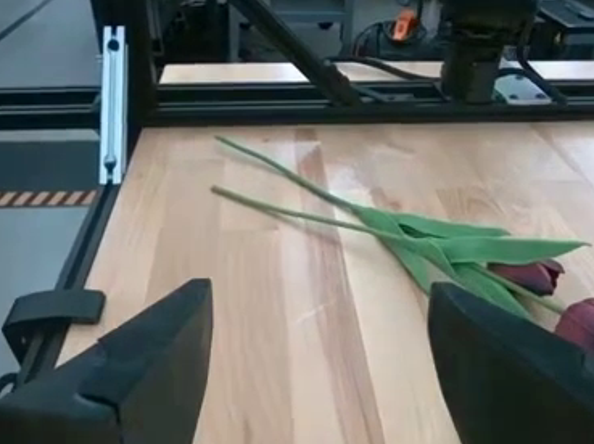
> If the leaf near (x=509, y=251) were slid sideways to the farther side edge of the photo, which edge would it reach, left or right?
left
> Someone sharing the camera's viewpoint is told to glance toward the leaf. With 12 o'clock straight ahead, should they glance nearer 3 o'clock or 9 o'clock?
3 o'clock
